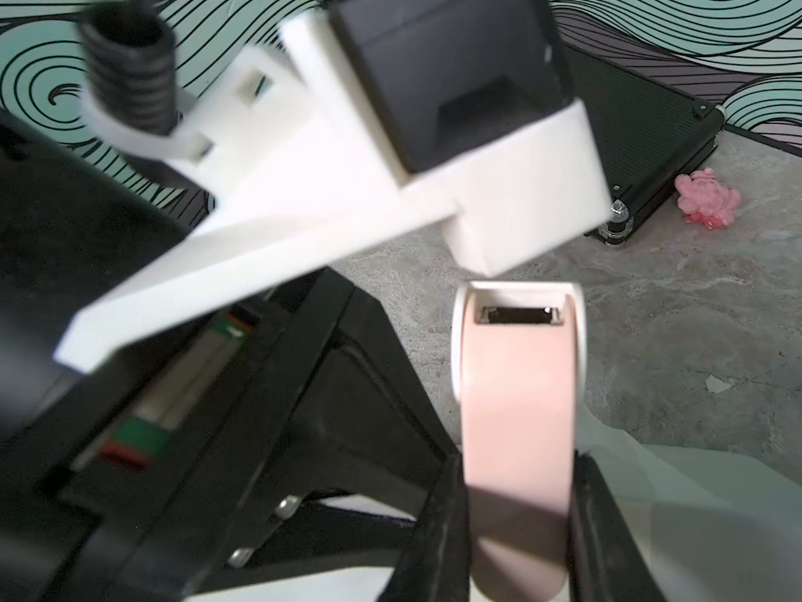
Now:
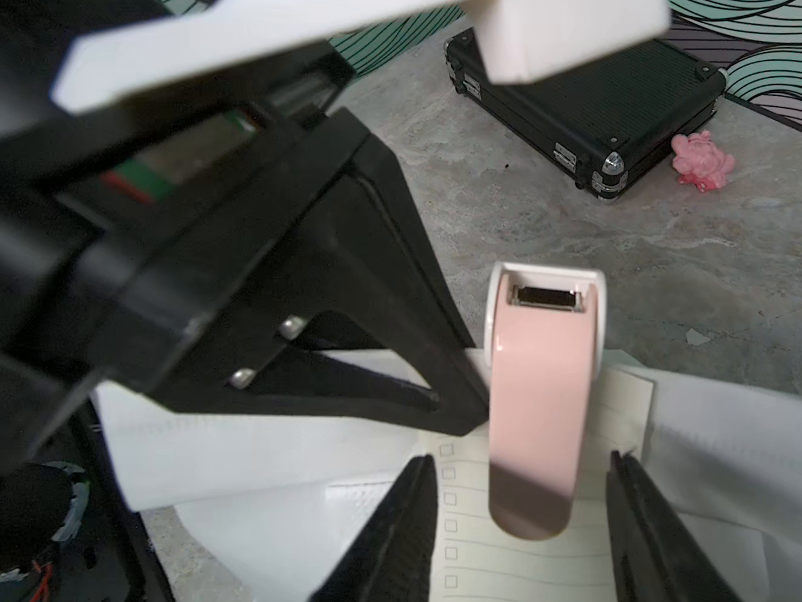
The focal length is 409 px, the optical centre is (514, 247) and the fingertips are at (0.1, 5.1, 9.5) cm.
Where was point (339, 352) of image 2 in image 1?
[336, 499]
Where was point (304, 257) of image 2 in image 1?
[295, 451]
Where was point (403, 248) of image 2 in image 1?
[391, 401]
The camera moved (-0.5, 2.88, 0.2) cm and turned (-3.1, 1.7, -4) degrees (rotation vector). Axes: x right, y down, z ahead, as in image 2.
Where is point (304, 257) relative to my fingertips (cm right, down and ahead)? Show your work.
Same point in image 1: (295, 451)
Lens distortion: small, but non-square pixels can throw off triangulation
Depth: about 8.2 cm
Right of the camera = (x - centre x) * depth / focal length = (304 - 514) * 8.2 / 409 = -4.2 cm
Down from the camera = (y - centre y) * depth / focal length = (257 - 247) * 8.2 / 409 = 0.2 cm
Offset = (right, down, depth) - fingertips = (-4.2, 0.2, 8.2) - (0.1, 5.1, 9.5) = (-4.3, -4.9, -1.3) cm
Between the fingers? no
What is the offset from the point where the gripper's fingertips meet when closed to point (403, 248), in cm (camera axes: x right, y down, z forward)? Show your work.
Same point in image 1: (391, 401)
Lens distortion: small
With the camera's turn undone = (391, 401) rotated by (3.1, -1.7, 4) degrees = (370, 368)
Parallax in y = 368 - 248 = 120 px
Pixels from centre = 368 - 247 = 121 px
Depth = (focal length * move down - pixels from centre * move ahead) / parallax = (409 * 2.88 - 121 * 0.2) / 120 = (1177.92 - 24.2) / 120 = 1153.72 / 120 = 9.6 cm
Right of the camera = (x - centre x) * depth / focal length = (403 - 514) * 9.6 / 409 = -2.6 cm
Down from the camera = (y - centre y) * depth / focal length = (248 - 247) * 9.6 / 409 = 0.0 cm
Offset = (right, down, depth) - fingertips = (-2.6, 0.0, 9.6) - (0.1, 5.1, 9.5) = (-2.7, -5.1, 0.1) cm
Between the fingers? no
